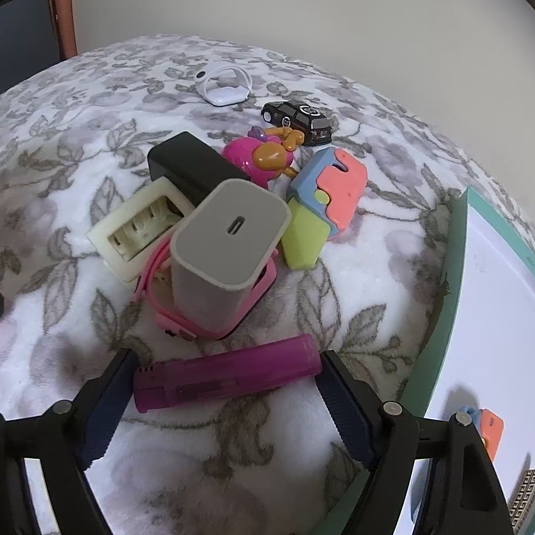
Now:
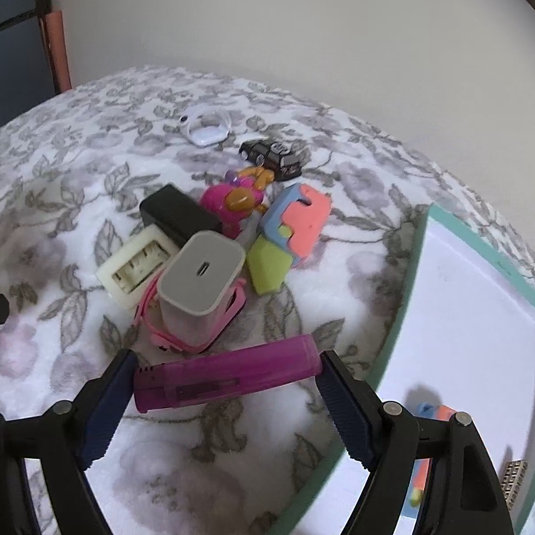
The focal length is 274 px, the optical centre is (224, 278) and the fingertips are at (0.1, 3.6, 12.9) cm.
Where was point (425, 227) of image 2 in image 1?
[465, 210]
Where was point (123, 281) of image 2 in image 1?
[122, 246]
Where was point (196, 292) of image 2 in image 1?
[227, 256]
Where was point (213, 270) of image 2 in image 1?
[248, 228]
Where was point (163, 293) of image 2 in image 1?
[180, 258]
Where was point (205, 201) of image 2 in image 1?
[227, 155]
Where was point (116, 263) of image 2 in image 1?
[115, 222]
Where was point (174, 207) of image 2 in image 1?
[191, 156]
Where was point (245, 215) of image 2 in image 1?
[274, 175]
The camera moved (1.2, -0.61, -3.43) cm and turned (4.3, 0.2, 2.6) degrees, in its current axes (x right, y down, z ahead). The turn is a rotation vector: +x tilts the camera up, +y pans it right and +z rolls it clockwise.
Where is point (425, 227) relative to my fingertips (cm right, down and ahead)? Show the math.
In image 1: (465, 210)
Lens distortion: too large to triangulate
Estimated depth ≈ 17.5 cm
Right of the camera ≈ 16.3 cm
Down from the camera ≈ -4.1 cm
From the fingertips = (right, down, depth) - fingertips = (16.3, -4.1, 17.5) - (0.1, 3.6, 12.9) = (16.2, -7.7, 4.6) cm
Between the fingers? no
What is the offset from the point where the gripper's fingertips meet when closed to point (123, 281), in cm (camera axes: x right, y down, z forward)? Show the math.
In image 1: (122, 246)
Lens distortion: too large to triangulate
Estimated depth ≈ 15.6 cm
Right of the camera ≈ -6.1 cm
Down from the camera ≈ 0.2 cm
From the fingertips = (right, down, depth) - fingertips = (-6.1, 0.2, 15.6) - (0.1, 3.6, 12.9) = (-6.2, -3.4, 2.7) cm
Between the fingers? no
